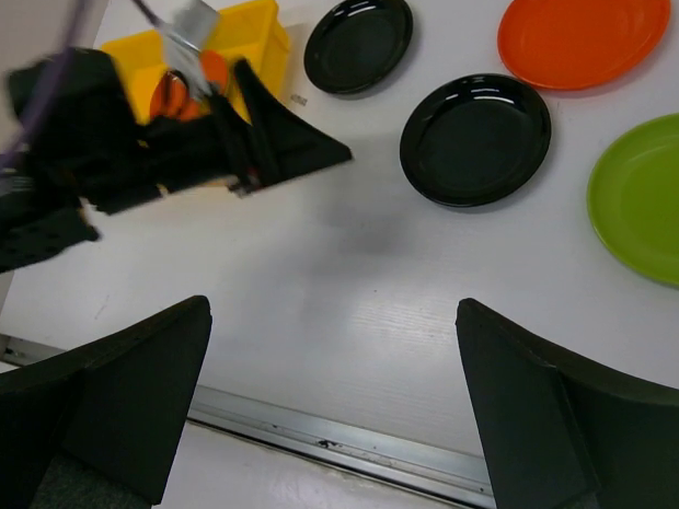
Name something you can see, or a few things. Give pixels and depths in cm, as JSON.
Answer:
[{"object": "lime green plate", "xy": [645, 201], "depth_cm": 35.9}]

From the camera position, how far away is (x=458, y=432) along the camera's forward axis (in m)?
0.381

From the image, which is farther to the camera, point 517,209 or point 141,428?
point 517,209

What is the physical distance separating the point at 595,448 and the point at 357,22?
23.54 inches

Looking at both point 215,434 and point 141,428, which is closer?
point 141,428

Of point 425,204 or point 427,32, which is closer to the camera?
point 425,204

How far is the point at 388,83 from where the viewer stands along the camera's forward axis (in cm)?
51.8

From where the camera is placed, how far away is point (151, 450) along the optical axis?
10.7 centimetres

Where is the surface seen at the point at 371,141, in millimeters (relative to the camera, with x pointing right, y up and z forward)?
(38, 133, 506)

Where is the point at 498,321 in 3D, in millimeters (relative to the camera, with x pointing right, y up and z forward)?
(43, -18, 114)

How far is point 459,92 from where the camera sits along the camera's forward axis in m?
0.461

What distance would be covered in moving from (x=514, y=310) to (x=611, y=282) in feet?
0.271

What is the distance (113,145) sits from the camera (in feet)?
0.971

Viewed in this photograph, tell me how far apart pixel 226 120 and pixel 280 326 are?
0.245 metres

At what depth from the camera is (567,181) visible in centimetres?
39.6

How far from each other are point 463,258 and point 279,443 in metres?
0.272

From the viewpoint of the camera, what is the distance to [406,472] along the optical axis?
39.2cm

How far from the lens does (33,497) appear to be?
71 millimetres
